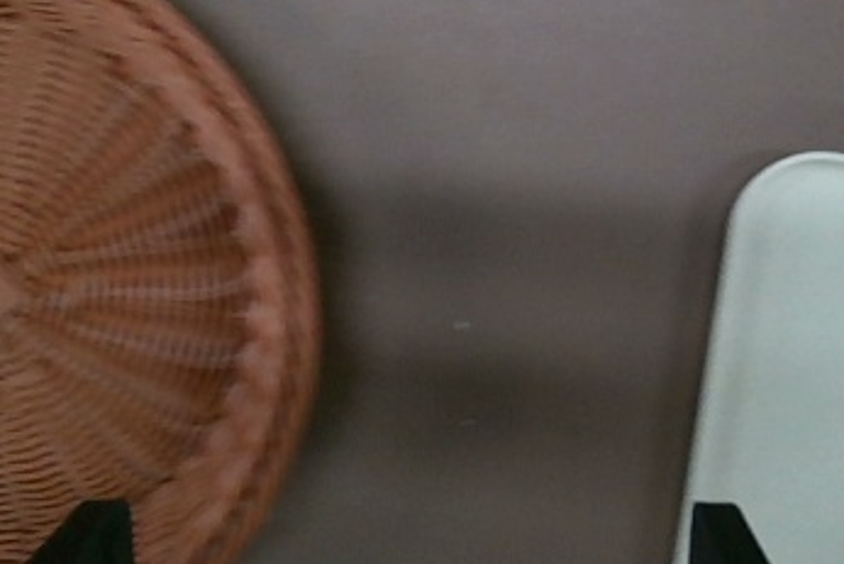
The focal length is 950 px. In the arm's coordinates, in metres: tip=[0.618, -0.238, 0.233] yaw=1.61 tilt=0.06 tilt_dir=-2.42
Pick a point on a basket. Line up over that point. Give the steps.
Basket: at (8, 264)
Spot straight below the gripper: (477, 267)
Gap right in the image ≈ -0.190 m
Gap up in the image ≈ 0.005 m
Image right, in the arm's axes = (cos(yaw), sin(yaw)) = (cos(1.61), sin(1.61)) = (-0.039, 0.999)
Image up, in the arm's axes = (-sin(yaw), cos(yaw)) = (-0.999, -0.039)
Move = gap right * image right + gap up * image up = -0.190 * (-0.039, 0.999) + 0.005 * (-0.999, -0.039) = (0.002, -0.190) m
New position = tip + move = (0.618, -0.238) + (0.002, -0.190) = (0.620, -0.428) m
Distance to move = sqrt(0.002^2 + (-0.190)^2) = 0.190 m
Lined up to begin with (within 0.02 m)? 0.190 >= 0.02, so no
